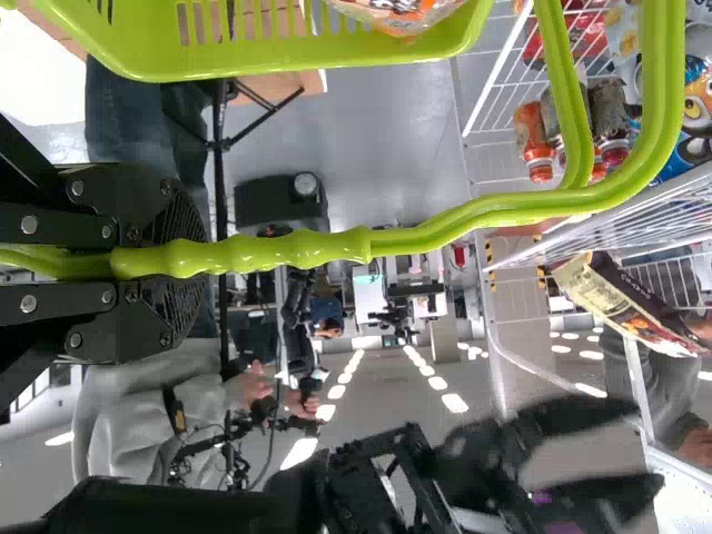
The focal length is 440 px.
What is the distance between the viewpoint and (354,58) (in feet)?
1.219

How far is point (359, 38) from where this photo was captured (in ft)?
1.211

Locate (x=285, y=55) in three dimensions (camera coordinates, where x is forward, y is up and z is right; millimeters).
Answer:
(377, 180, -61)

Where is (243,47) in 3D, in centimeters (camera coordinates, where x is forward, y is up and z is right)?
(38.1, 18.9, -9.8)

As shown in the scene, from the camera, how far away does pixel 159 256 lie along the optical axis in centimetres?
14.7

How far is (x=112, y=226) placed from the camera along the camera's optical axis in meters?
0.141

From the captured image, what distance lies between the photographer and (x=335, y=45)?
0.373m

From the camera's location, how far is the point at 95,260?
142 millimetres

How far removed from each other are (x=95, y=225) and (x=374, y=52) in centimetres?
30.3

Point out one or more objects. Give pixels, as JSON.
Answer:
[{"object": "orange-coloured packet", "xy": [403, 15]}]

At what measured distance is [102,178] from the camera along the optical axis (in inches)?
5.50

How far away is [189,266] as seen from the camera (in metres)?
0.147
